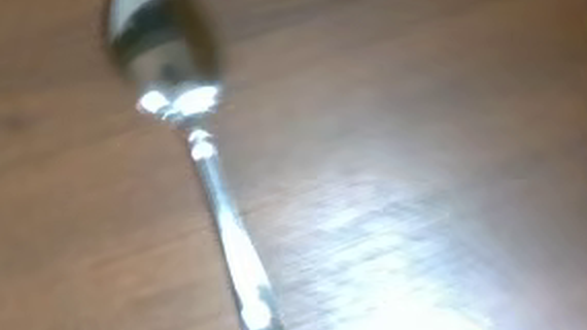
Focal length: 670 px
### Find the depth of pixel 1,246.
About 285 millimetres

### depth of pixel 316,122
About 310 millimetres

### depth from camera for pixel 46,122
About 273 millimetres

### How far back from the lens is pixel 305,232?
About 328 millimetres

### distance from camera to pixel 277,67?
About 296 millimetres

